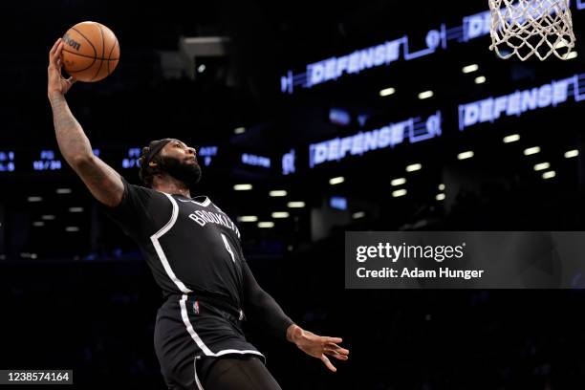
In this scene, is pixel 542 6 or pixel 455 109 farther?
pixel 455 109

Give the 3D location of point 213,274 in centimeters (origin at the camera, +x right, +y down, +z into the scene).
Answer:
(-35, 36, 369)

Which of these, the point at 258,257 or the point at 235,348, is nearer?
the point at 235,348

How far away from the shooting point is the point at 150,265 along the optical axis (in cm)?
376

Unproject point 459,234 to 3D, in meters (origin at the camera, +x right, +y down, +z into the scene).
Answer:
(2.81, 0.67, 13.92)

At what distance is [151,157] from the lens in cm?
398

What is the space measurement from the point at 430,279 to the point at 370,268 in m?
1.03

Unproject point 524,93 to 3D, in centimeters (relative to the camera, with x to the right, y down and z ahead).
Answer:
(507, -223, 1808)

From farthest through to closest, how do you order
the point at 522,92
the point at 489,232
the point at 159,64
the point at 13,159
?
1. the point at 159,64
2. the point at 13,159
3. the point at 522,92
4. the point at 489,232

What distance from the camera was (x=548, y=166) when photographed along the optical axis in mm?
21172

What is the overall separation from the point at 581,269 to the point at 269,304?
10387mm

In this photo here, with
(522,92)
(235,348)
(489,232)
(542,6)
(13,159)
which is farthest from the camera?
(13,159)

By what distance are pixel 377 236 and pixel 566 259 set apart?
320 cm

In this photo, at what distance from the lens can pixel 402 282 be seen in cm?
1394

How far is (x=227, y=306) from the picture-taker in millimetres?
3723

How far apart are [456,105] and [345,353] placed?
53.2 feet

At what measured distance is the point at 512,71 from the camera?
21.8 metres

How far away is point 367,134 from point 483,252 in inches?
339

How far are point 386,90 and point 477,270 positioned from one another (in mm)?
11831

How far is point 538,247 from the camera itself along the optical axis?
13.5 metres

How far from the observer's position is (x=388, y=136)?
69.2 ft

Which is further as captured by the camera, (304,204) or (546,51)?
(304,204)

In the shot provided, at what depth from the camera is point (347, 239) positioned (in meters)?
15.7
